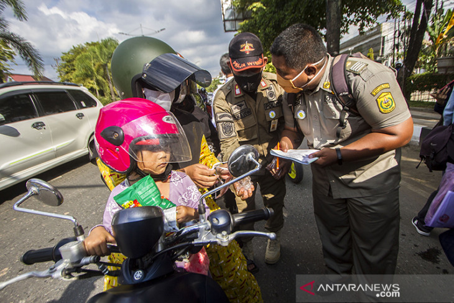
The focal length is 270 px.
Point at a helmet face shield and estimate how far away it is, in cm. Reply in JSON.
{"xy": [157, 139], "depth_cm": 86.9}
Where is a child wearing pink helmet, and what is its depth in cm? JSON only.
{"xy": [141, 158], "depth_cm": 87.3}
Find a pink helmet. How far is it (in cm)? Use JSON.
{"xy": [137, 134], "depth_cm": 86.0}
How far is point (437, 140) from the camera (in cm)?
127.1
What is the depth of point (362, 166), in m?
1.00
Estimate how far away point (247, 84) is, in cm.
129.0
